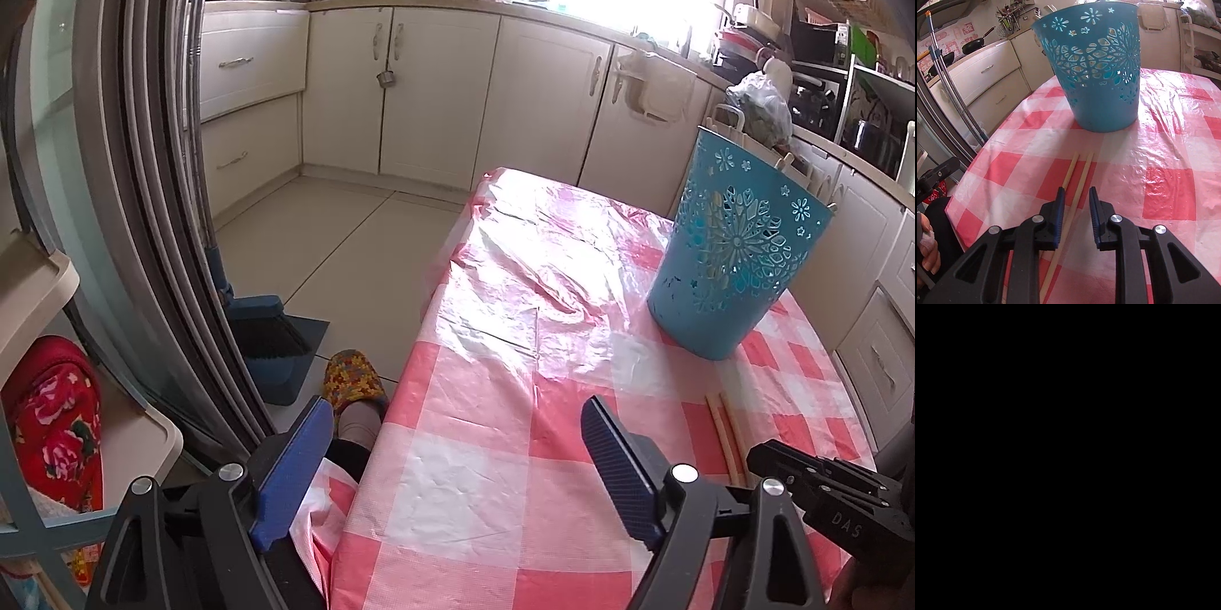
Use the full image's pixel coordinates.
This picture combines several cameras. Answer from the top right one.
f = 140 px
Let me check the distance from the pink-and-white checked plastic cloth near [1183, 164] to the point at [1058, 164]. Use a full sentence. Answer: The straight-line distance between the pink-and-white checked plastic cloth near [1183, 164] and the point at [1058, 164] is 14.6 centimetres.
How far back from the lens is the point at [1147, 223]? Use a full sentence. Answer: The distance from the camera to the point at [1147, 223] is 9.6 centimetres.
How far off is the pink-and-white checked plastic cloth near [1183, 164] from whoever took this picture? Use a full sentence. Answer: The estimated depth of the pink-and-white checked plastic cloth near [1183, 164] from the camera is 11.9 centimetres.
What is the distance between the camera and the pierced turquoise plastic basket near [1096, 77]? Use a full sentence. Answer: The scene depth at the pierced turquoise plastic basket near [1096, 77] is 12.9 centimetres.
